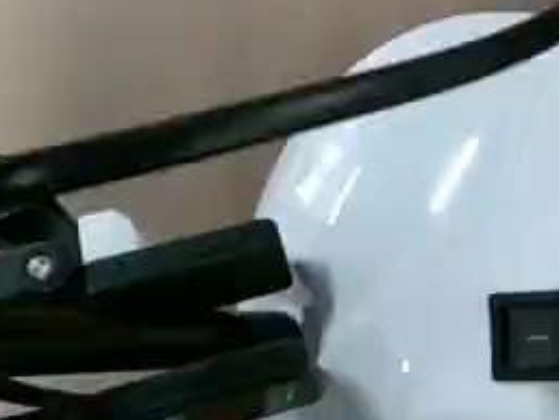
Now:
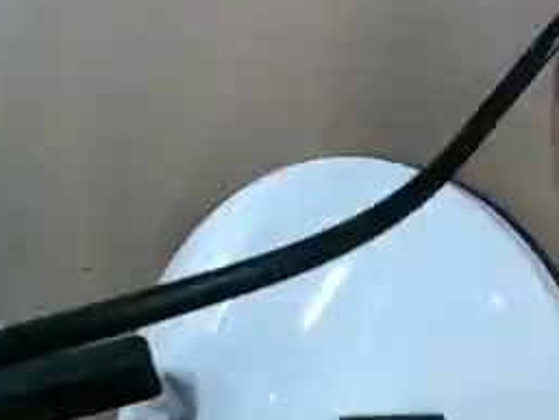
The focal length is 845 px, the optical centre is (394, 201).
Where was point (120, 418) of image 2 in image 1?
[250, 308]
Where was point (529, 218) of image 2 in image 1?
out of view
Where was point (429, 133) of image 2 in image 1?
out of view
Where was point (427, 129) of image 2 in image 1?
out of view
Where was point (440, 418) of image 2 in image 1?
out of view
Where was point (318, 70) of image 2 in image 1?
out of view
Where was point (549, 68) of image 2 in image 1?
out of view
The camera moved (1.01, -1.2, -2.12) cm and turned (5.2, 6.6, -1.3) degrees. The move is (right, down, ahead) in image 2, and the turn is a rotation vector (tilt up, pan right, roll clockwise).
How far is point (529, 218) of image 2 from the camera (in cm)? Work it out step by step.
Same point in image 1: out of view, so can't triangulate
Estimated depth ≈ 18.6 cm
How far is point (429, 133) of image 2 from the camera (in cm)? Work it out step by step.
Same point in image 1: out of view, so can't triangulate
Estimated depth ≈ 20.4 cm
